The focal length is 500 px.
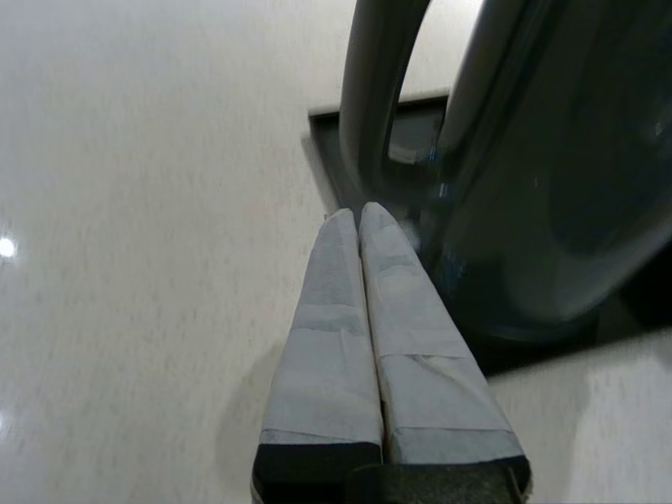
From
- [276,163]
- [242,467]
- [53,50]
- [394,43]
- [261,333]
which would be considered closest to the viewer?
[394,43]

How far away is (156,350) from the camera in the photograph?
30.9 centimetres

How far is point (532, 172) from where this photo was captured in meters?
0.21

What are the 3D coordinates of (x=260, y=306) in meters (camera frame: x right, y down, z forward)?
(-0.050, 0.037, 0.330)

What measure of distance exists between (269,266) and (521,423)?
186 mm

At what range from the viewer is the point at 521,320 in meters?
0.30

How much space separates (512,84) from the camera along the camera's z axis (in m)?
0.19

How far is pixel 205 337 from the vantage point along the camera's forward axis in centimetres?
31.6

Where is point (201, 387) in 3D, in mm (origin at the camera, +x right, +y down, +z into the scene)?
(-81, 82, 298)

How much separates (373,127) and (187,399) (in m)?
0.19

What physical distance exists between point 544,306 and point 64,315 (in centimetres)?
29.7

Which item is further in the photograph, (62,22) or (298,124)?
(62,22)

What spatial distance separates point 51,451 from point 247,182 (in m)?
0.23

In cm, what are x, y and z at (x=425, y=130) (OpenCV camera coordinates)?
(7.5, -10.0, 41.9)

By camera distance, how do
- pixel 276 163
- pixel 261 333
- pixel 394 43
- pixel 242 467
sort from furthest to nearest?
pixel 276 163 → pixel 261 333 → pixel 242 467 → pixel 394 43

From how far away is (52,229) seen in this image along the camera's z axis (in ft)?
1.17

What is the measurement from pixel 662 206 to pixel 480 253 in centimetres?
8.3

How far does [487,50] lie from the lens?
19.8 cm

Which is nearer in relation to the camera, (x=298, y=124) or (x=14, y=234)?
(x=14, y=234)

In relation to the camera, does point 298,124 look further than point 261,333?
Yes

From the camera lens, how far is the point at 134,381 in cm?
29.7

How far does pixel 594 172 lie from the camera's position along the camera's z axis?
20.3cm

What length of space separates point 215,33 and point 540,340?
425 millimetres
